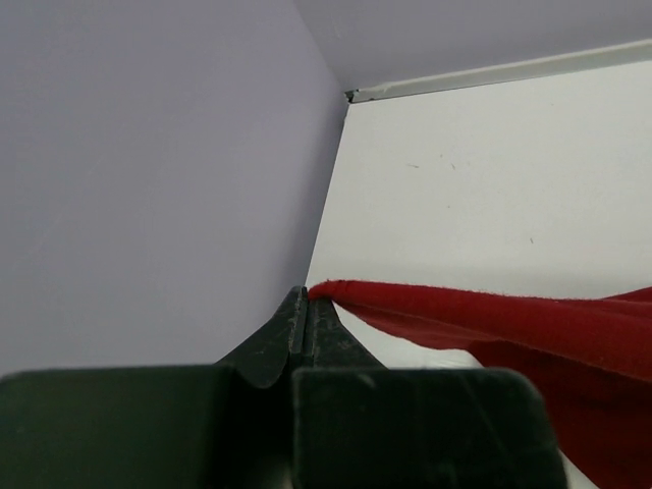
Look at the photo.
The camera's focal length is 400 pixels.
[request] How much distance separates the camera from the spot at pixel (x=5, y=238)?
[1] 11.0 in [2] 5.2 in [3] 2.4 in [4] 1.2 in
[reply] [1] 11.0 in
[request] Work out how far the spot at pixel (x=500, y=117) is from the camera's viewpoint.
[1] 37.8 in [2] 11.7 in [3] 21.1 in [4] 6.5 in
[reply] [3] 21.1 in
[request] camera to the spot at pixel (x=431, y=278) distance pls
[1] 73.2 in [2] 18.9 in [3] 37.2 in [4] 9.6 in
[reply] [2] 18.9 in
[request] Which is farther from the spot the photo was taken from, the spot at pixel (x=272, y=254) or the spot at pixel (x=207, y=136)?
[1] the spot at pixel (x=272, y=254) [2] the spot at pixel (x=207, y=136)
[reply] [1] the spot at pixel (x=272, y=254)
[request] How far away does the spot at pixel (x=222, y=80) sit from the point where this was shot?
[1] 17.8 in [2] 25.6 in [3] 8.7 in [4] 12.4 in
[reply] [1] 17.8 in
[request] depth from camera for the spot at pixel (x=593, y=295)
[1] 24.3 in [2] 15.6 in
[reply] [2] 15.6 in
